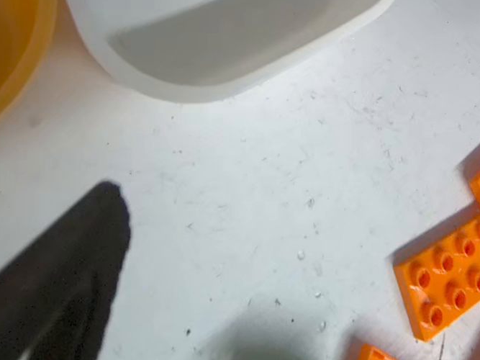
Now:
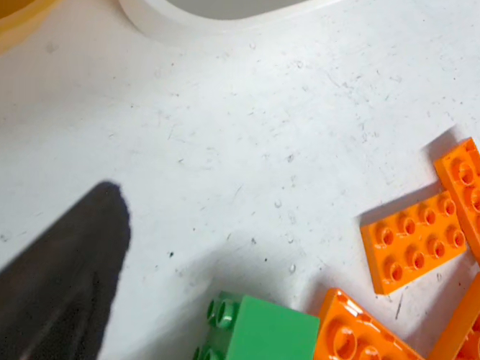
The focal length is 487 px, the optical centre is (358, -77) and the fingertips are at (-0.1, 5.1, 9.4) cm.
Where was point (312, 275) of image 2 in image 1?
[345, 329]
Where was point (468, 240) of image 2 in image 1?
out of view
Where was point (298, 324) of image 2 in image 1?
out of view
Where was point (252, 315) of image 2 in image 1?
out of view
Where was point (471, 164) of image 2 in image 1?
out of view
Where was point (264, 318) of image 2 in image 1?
out of view
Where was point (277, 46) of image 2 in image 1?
[287, 78]
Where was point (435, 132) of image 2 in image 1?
[468, 147]
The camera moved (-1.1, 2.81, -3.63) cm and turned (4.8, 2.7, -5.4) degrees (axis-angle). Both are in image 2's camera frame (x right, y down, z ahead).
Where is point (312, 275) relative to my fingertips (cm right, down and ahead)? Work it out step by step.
Same point in image 1: (345, 329)
Lens distortion: small
Corrected for the turn = (345, 329) rotated by (-4.8, -2.7, 5.4) degrees = (277, 401)
Parallax in y = 401 - 275 = 126 px
Pixels from centre = 401 - (-77) = 478 px
Depth = (focal length * move down - pixels from centre * move ahead) / parallax = (487 * 2.81 - 478 * (-3.63)) / 126 = (1368.47 - (-1735.14)) / 126 = 3103.61 / 126 = 24.6 cm
Right of the camera ≈ -2.3 cm
Down from the camera ≈ 16.7 cm
Offset = (right, down, depth) - fingertips = (-2.3, 16.7, 24.6) - (-0.1, 5.1, 9.4) = (-2.2, 11.6, 15.2) cm
If I closed now, would that point be between the fingertips? no
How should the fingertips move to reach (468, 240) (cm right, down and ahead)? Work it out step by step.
Same point in image 1: out of view, so can't triangulate
Depth ≈ 30.0 cm
Right of the camera ≈ 6.8 cm
Down from the camera ≈ 18.3 cm
Offset = (right, down, depth) - fingertips = (6.8, 18.3, 30.0) - (-0.1, 5.1, 9.4) = (6.9, 13.2, 20.6) cm
If I closed now, would that point be between the fingertips? no
